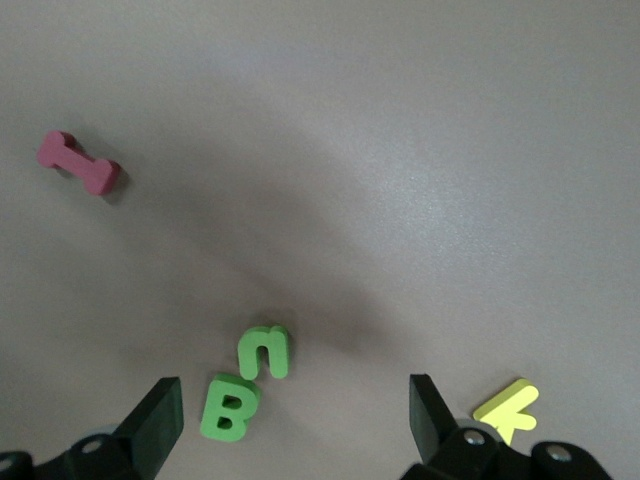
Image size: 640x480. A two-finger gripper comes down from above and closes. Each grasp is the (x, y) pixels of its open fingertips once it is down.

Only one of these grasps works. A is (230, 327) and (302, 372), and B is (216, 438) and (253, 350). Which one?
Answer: A

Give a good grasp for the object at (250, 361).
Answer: [[204, 443], [290, 310]]

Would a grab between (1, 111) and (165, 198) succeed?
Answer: Yes

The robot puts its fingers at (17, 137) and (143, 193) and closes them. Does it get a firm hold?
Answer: Yes

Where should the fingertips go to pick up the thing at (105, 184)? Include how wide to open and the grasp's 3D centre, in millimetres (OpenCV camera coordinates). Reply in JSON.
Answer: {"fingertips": [[36, 107], [126, 219]], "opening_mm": 63, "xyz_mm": [-110, -36, 176]}

